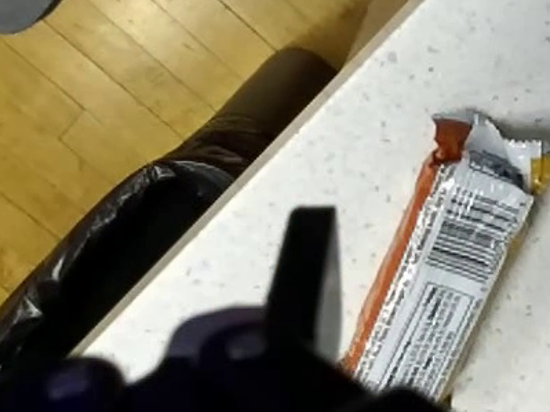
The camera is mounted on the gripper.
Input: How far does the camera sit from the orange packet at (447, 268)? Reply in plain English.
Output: 0.357 meters, roughly.
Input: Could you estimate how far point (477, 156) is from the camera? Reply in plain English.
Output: The camera is 0.352 meters from point (477, 156).
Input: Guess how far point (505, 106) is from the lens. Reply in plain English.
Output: About 0.355 meters from the camera.
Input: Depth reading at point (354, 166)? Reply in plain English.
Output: About 0.376 meters.
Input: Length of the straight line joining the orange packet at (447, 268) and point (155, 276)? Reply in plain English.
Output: Estimated: 0.122 meters.
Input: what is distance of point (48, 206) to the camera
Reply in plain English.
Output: Roughly 1.430 meters.
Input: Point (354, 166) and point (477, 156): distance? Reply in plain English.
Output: I get 0.048 meters.
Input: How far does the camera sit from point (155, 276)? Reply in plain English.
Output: It's roughly 0.413 meters from the lens.
